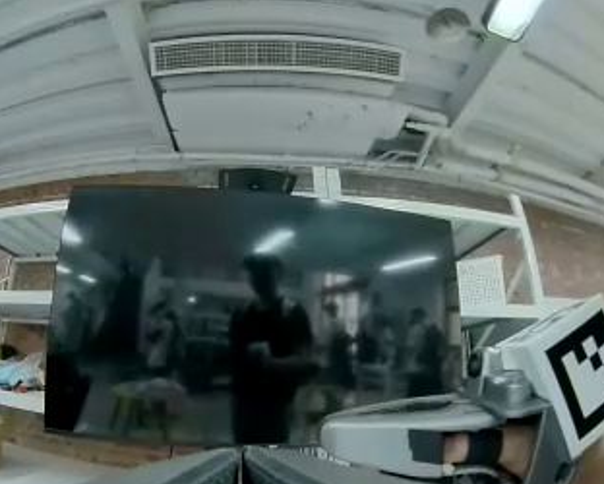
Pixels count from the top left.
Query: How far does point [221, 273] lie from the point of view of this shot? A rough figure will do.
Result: 75 centimeters.
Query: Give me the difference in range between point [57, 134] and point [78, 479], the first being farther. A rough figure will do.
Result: 102 centimeters.
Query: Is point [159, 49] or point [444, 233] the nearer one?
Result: Point [444, 233].
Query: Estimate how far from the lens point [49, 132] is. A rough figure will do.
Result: 179 centimeters.
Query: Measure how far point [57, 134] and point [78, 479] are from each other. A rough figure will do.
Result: 244 centimeters.
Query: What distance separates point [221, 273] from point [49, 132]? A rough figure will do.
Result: 224 centimeters.
